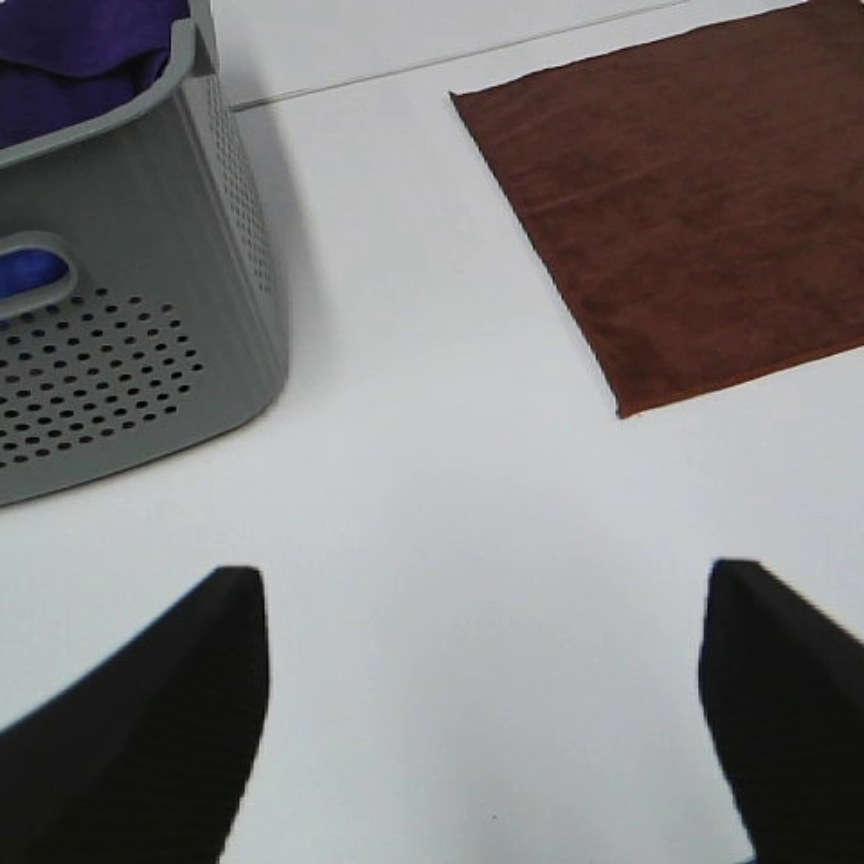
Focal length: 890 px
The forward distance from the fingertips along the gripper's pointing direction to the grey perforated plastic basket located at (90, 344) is 273 millimeters.
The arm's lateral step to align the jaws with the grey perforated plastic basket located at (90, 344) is 166 millimeters to the left.
